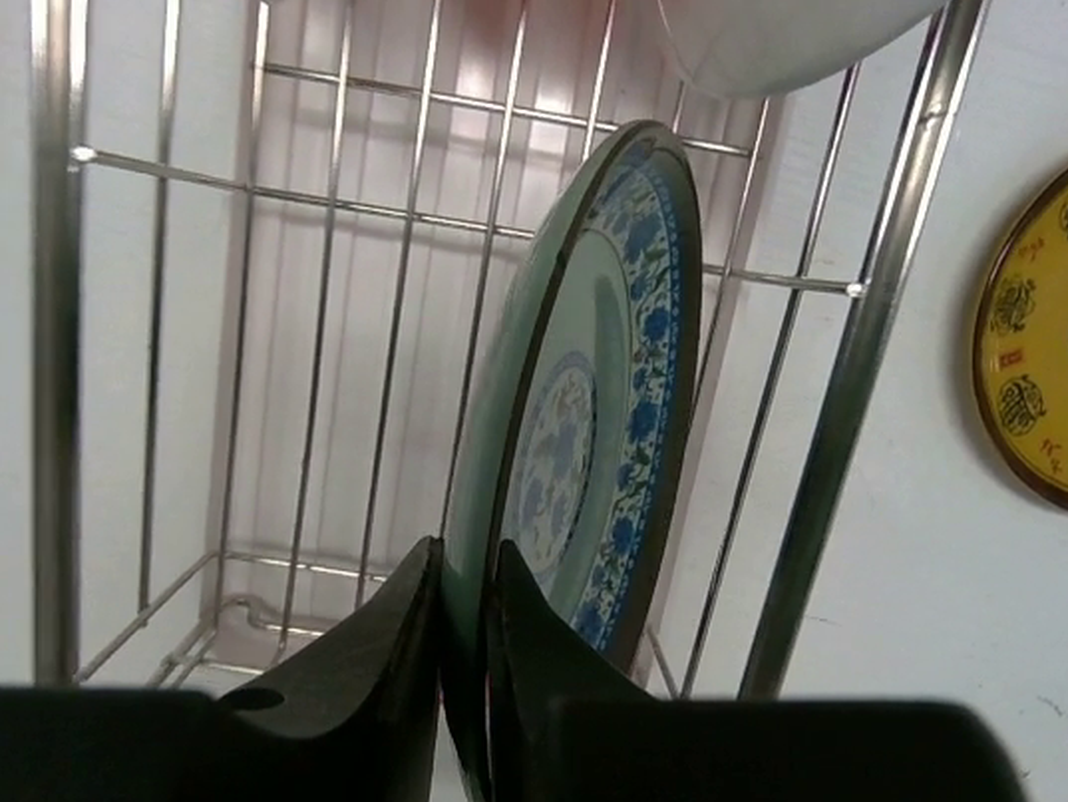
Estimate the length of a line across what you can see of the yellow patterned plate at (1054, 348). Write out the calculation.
True size ≈ 12.3 cm
Opposite edges: (1054, 180), (1054, 502)
Apparent size = 502 - 180 = 322 px
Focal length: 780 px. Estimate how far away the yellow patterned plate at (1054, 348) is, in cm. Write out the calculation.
Distance from the camera = focal length * true size / apparent size = 780 * 12.3 / 322 = 29.8 cm
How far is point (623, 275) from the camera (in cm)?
19.3
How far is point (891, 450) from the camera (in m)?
0.32
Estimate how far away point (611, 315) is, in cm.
19.7
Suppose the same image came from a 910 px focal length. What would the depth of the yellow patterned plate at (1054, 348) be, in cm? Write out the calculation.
Distance from the camera = focal length * true size / apparent size = 910 * 12.3 / 322 = 34.8 cm
